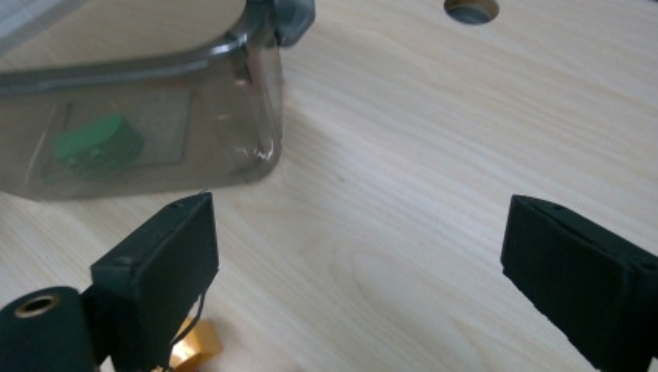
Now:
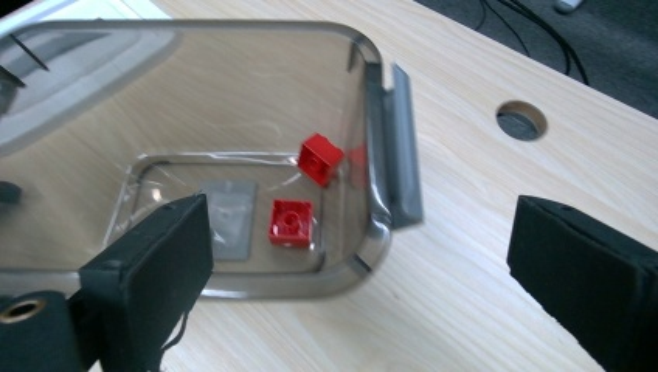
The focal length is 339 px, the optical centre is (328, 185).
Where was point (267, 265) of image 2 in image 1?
[202, 164]
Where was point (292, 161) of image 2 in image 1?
hidden
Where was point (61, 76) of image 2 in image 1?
out of view
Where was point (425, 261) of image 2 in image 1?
[372, 143]
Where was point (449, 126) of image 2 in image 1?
[394, 20]
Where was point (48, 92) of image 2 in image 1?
out of view
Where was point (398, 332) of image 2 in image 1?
[344, 213]
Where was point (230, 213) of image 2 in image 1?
[163, 121]
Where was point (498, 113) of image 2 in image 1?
[449, 7]
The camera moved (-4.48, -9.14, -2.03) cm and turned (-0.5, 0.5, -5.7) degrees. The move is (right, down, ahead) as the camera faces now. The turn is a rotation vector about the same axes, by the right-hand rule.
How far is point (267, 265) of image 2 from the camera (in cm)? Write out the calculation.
Match in image 1: (202, 164)
Lens distortion: small
Corrected for the turn = (202, 164) rotated by (0.5, -0.5, 5.7) degrees = (201, 148)
Disparity in y = 148 - 265 = -117 px
Pixels from centre = 148 - 185 = -37 px
Depth = (focal length * move down - pixels from centre * move ahead) / disparity = (339 * (-9.14) - (-37) * (-2.03)) / (-117) = (-3098.46 - 75.11) / (-117) = -3173.57 / (-117) = 27.1 cm
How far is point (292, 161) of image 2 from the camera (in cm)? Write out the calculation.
Match in image 1: hidden, so can't triangulate
Depth ≈ 31.2 cm
